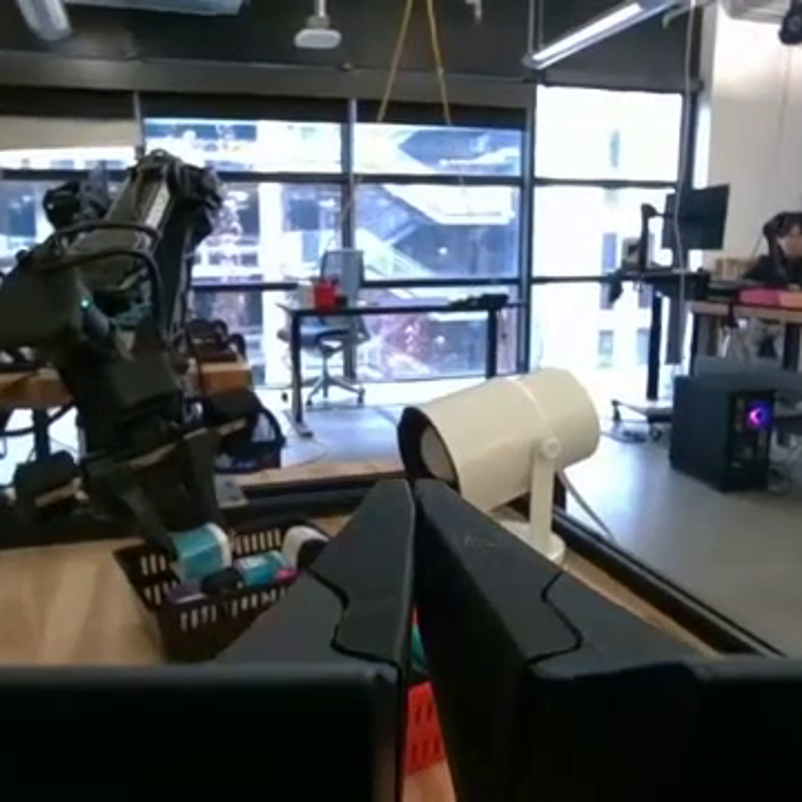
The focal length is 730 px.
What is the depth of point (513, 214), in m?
4.580
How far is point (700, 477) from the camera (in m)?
3.270
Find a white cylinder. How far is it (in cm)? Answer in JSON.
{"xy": [475, 433], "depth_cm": 59.1}
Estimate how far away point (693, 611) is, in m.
0.522
